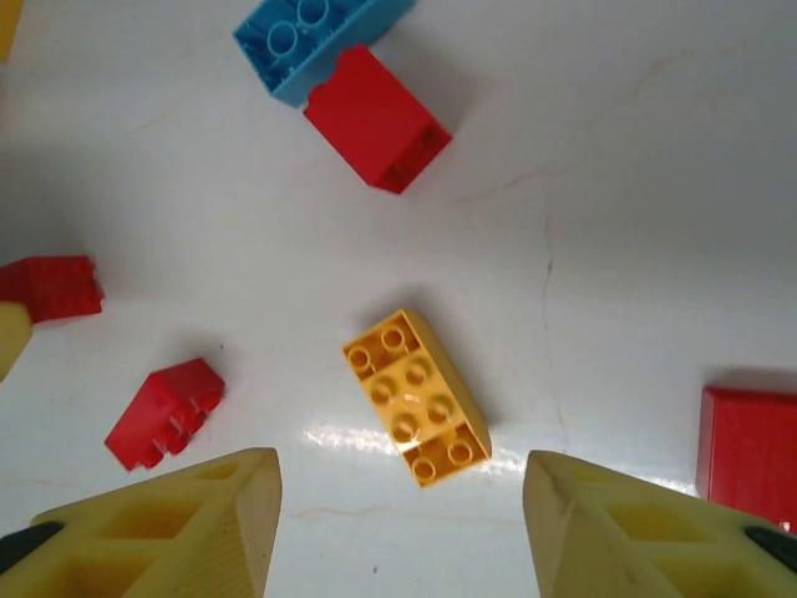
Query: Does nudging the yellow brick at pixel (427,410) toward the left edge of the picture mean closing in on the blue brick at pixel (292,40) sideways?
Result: Yes
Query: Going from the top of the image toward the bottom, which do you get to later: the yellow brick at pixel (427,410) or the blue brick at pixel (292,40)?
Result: The yellow brick
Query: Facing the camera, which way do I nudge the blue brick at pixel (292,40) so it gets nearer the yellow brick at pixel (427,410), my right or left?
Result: Left
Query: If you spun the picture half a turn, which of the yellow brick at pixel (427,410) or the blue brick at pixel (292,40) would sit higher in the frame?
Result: The yellow brick
